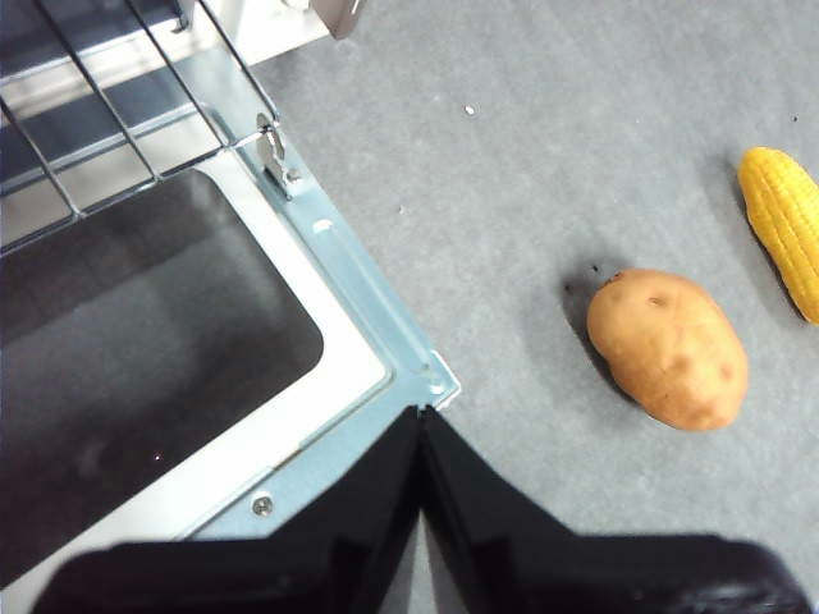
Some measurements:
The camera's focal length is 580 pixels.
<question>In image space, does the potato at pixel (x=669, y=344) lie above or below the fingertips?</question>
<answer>above</answer>
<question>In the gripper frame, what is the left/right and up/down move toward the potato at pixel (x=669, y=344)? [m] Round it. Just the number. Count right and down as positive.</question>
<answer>0.12, 0.05</answer>
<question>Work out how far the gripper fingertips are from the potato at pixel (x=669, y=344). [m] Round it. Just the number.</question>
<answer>0.20</answer>
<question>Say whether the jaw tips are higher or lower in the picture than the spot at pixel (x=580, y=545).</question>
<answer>higher</answer>
